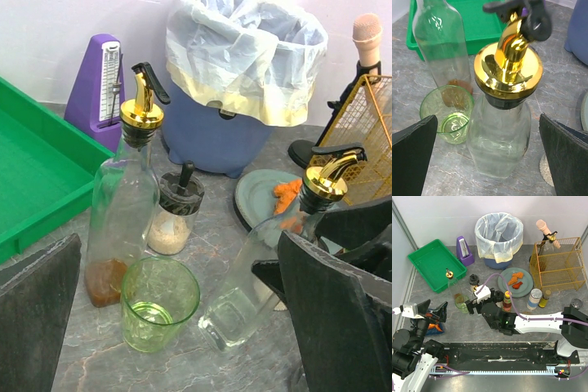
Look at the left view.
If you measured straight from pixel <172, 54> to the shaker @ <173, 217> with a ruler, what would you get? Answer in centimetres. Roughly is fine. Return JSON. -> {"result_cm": 26}
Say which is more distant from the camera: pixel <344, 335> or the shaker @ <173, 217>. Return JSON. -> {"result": "shaker @ <173, 217>"}
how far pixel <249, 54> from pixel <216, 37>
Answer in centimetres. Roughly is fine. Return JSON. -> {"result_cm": 5}
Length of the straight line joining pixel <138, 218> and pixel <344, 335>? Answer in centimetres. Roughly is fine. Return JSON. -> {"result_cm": 26}
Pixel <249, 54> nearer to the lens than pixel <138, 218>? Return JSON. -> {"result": false}
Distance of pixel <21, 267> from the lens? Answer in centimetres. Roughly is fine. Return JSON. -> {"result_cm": 10}
